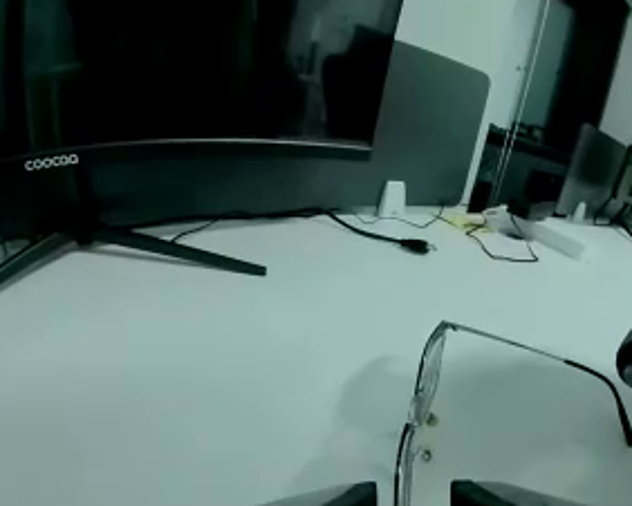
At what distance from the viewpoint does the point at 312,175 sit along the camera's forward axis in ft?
1.60

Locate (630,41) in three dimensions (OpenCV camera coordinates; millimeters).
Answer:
(1323, -1087, 1046)

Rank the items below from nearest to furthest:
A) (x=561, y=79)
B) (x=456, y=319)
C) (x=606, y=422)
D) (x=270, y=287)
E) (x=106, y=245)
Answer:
(x=606, y=422) → (x=456, y=319) → (x=270, y=287) → (x=106, y=245) → (x=561, y=79)

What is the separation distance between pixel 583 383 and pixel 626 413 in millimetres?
42

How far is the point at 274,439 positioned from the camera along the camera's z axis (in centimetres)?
17.0

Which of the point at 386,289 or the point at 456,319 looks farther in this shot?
the point at 386,289

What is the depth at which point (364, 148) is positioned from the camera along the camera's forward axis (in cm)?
40.0

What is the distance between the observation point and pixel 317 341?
24.9cm

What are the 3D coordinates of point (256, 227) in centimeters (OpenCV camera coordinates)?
(-7.7, -3.4, 45.6)

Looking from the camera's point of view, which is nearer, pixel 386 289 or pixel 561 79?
pixel 386 289

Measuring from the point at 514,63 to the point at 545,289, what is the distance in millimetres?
1246

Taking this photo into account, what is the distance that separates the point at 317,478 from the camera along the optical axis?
0.15 metres

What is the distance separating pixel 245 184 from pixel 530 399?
1.340 ft

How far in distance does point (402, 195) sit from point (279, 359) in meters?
0.39

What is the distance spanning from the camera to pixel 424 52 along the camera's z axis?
1.478 ft

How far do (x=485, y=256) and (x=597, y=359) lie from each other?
231 millimetres

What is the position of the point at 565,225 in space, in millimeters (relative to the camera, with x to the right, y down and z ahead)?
(639, -101, 735)

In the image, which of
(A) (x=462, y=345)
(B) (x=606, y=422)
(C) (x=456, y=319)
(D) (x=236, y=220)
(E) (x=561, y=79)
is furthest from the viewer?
(E) (x=561, y=79)

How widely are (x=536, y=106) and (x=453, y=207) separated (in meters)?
1.06

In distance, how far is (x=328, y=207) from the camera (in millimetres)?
522

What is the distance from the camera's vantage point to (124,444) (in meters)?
0.17

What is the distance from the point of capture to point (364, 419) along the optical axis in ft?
0.59

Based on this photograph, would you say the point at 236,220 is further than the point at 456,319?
Yes
